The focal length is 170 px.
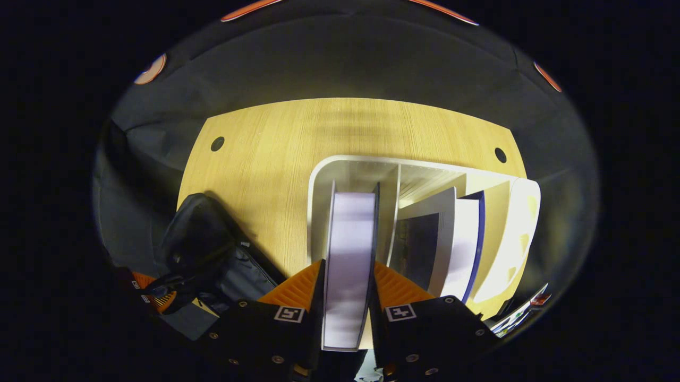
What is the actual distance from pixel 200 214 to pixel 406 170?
39.7 centimetres

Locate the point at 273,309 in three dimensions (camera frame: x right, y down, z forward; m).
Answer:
(-0.035, 0.066, 0.063)

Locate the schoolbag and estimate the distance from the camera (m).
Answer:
(207, 249), 0.256 m

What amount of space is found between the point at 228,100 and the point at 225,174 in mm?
256

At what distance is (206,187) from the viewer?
363 mm

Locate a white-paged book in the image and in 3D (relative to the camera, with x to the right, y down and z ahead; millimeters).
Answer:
(348, 254), at (5, 52, 126)

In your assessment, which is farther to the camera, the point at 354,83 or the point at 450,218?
the point at 354,83

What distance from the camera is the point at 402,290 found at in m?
0.089

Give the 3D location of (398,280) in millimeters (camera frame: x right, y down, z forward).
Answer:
(41, 68, 103)

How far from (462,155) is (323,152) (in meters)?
0.346

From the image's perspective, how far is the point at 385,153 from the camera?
0.346m

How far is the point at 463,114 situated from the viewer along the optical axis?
1.164 feet

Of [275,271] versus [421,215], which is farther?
[275,271]

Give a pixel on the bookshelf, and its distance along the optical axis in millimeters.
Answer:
(319, 185), 179 millimeters

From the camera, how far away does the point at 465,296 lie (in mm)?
86

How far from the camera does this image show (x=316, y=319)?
7.7 cm

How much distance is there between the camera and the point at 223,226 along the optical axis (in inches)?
10.99

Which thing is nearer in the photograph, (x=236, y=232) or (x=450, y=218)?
(x=450, y=218)

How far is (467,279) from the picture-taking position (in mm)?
90

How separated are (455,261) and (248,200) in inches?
15.33
